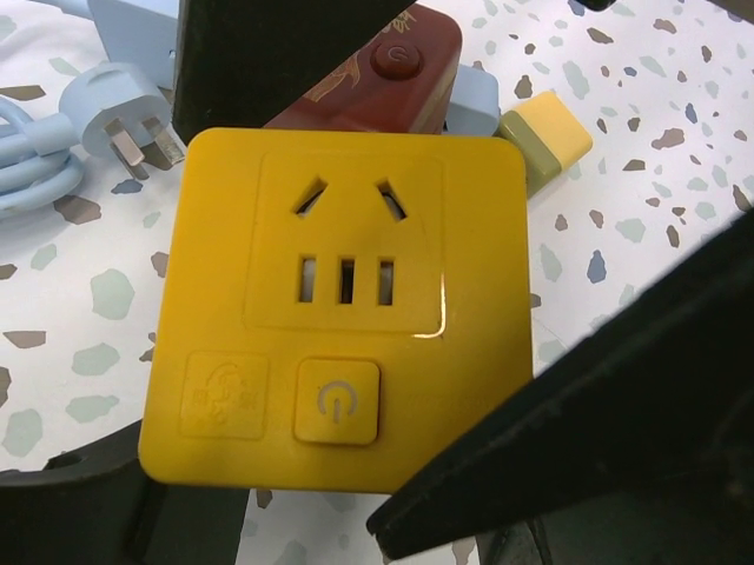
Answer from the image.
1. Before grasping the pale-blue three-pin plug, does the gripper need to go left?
yes
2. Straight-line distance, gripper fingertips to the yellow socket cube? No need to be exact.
around 81 mm
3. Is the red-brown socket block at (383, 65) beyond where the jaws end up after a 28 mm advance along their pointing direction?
yes
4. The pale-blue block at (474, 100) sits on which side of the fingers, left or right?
right
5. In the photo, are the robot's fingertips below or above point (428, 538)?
above
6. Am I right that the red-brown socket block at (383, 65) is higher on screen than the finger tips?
yes
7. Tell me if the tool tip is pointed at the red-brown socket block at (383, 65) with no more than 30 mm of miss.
no
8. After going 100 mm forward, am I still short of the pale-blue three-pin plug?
no
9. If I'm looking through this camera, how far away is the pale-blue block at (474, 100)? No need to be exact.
around 195 mm
